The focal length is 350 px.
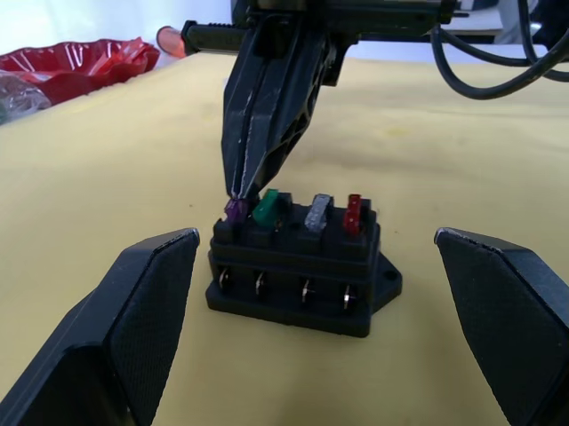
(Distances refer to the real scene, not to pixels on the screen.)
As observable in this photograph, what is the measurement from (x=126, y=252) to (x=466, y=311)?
8.2cm

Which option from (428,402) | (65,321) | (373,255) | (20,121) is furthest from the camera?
(20,121)

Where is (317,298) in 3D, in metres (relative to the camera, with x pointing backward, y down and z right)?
(-0.133, 0.033, 0.014)

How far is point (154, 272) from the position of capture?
0.234 feet

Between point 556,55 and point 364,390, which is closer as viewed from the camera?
point 364,390

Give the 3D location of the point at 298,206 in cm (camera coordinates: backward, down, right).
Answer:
(-14.3, -0.2, 0.7)

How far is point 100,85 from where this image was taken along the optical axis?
0.437m

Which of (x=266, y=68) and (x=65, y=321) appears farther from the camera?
(x=266, y=68)

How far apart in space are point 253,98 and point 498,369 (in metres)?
0.110

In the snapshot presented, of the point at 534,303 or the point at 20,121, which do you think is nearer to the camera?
the point at 534,303

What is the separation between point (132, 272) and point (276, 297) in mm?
75

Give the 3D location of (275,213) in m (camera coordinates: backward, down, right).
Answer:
(-0.136, 0.001, -0.002)

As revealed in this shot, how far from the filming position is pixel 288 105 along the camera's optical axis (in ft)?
0.422

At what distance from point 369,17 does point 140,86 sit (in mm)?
376

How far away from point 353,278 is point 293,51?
0.086 m

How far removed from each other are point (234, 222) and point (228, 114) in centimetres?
4.1

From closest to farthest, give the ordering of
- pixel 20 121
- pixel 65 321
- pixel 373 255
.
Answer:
pixel 65 321 → pixel 373 255 → pixel 20 121

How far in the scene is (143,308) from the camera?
0.066m

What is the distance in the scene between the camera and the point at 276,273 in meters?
0.133

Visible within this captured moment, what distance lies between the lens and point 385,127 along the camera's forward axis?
0.923 ft

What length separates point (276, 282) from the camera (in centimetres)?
13.5

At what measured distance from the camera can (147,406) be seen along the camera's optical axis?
6.8cm

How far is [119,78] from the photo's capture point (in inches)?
17.93
